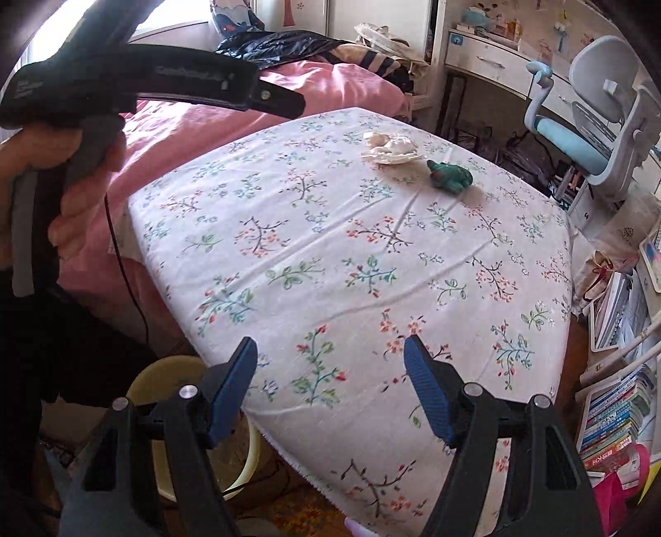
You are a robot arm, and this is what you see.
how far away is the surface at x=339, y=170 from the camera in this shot The surface at x=339, y=170 sits about 290 mm away.
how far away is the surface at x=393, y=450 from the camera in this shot The surface at x=393, y=450 sits about 110 mm away.
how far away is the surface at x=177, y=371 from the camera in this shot The surface at x=177, y=371 sits about 311 mm away.
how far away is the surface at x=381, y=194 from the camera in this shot The surface at x=381, y=194 sits about 263 mm away.
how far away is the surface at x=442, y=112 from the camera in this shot The surface at x=442, y=112 sits about 1042 mm away.
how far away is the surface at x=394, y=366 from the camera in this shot The surface at x=394, y=366 sits about 145 mm away.
